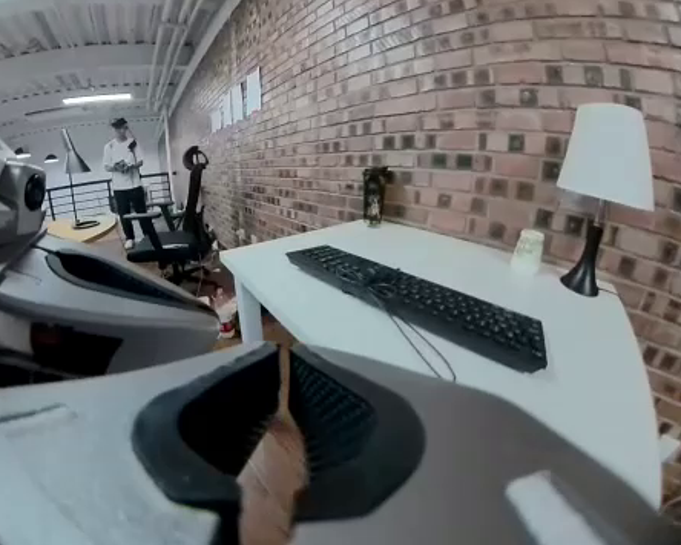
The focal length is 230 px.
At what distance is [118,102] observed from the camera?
2.08 meters

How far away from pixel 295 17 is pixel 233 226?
1.77m

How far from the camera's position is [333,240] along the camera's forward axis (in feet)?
2.17

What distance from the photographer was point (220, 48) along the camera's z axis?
1.34 m

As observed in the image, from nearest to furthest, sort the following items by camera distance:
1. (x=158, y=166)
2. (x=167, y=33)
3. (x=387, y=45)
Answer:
(x=387, y=45)
(x=167, y=33)
(x=158, y=166)

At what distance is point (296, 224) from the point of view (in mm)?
1285

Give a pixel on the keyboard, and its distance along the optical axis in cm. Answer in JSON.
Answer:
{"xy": [419, 290], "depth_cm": 38.0}

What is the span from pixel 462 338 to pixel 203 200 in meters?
3.28

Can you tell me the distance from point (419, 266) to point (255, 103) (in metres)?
1.50

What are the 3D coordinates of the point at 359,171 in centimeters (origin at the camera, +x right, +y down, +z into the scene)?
(8.9, -40.2, 88.6)

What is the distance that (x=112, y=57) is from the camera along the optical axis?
1.25 meters

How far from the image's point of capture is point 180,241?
134.2 centimetres

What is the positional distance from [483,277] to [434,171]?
385 mm

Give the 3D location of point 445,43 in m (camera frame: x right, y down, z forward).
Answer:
(0.369, -0.653, 0.492)

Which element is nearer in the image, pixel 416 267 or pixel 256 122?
pixel 416 267

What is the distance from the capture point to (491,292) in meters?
0.43

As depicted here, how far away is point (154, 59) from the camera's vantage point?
1.53 meters

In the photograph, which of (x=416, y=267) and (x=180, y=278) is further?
(x=180, y=278)
